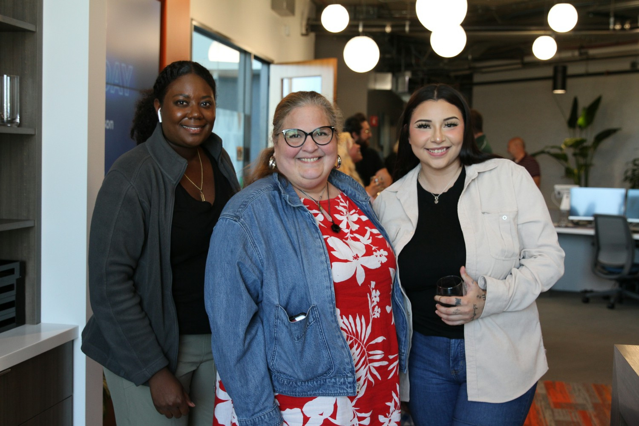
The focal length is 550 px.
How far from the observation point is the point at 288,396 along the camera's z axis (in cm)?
150

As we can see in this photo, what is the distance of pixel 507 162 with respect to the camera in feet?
6.14

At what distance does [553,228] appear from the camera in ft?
5.85

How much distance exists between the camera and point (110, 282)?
1.59 meters

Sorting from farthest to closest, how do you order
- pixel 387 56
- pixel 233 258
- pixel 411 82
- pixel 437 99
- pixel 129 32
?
pixel 411 82, pixel 387 56, pixel 129 32, pixel 437 99, pixel 233 258

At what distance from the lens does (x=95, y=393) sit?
2182mm

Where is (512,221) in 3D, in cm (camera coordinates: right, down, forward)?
(63, 3, 179)

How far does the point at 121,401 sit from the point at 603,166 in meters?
11.3

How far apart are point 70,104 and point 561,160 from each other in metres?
11.0

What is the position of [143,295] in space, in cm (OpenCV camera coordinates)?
(-54, 25, 167)

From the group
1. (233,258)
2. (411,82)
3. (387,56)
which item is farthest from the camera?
(411,82)

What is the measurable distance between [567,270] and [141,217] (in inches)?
263

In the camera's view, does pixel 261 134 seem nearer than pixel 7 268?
No

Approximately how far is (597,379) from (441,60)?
893 cm

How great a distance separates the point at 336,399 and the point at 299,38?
7.55m

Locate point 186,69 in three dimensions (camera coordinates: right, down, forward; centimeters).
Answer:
(-44, -48, 184)

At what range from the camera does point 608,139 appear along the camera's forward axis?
1093 centimetres

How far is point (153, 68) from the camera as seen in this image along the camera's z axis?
393cm

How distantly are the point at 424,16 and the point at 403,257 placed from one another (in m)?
3.02

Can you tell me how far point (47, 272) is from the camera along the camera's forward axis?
2.16 metres

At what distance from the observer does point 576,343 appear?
5082 mm

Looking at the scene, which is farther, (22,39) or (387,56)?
(387,56)

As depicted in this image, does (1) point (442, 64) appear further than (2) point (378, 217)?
Yes
